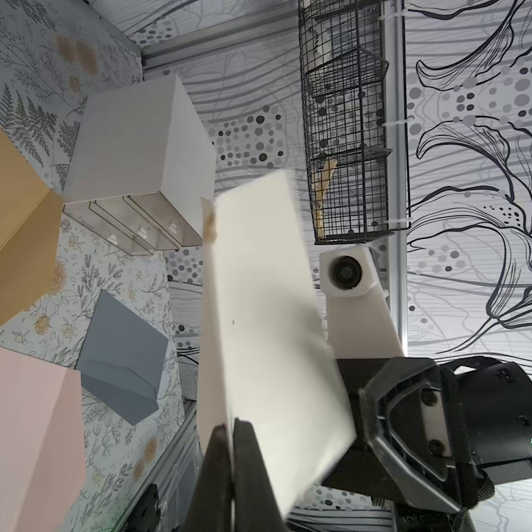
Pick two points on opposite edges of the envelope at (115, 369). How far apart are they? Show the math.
True size ≈ 15.2 cm
Edges: (95, 396), (149, 324)
Apparent size = sqrt((149 - 95)^2 + (396 - 324)^2) = 90 px
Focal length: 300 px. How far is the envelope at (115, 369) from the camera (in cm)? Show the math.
Depth = focal length * true size / apparent size = 300 * 15.2 / 90 = 50.7 cm
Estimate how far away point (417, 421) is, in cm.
15.1
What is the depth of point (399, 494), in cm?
15.7
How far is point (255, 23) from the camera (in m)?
0.558
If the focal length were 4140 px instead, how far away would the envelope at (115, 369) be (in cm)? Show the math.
Depth = focal length * true size / apparent size = 4140 * 15.2 / 90 = 699.2 cm
